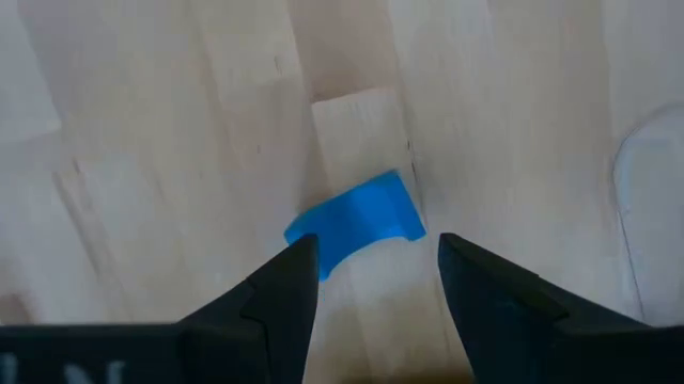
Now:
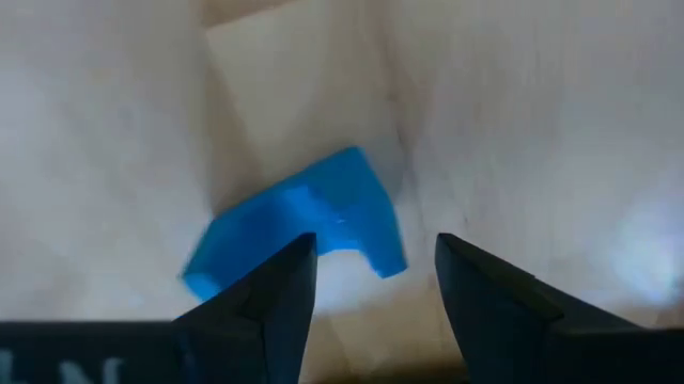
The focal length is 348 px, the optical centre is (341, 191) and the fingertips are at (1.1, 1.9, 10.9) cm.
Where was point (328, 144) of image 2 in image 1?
[376, 168]
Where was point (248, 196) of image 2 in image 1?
[322, 202]
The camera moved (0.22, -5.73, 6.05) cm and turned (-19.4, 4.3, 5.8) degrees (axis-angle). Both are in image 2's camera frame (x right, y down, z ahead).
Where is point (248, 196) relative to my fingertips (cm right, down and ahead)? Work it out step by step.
Match in image 1: (322, 202)
Lens distortion: small
With the camera's turn undone = (322, 202) rotated by (19.4, -4.3, -5.8) degrees = (289, 84)
Shift in y = 84 - 196 = -112 px
Pixels from centre = 84 - 191 = -107 px
Depth = (focal length × move down - pixels from centre × move ahead) / shift = (348 × (-5.73) - (-107) × 6.05) / (-112) = (-1994.04 - (-647.35)) / (-112) = -1346.69 / (-112) = 12.0 cm
Right of the camera = (x - centre x) × depth / focal length = (248 - 341) × 12.0 / 348 = -3.2 cm
Down from the camera = (y - centre y) × depth / focal length = (196 - 191) × 12.0 / 348 = 0.2 cm
From the fingertips = (right, down, depth) - fingertips = (-3.2, 0.2, 12.0) - (1.1, 1.9, 10.9) = (-4.3, -1.7, 1.1) cm
Between the fingers? no
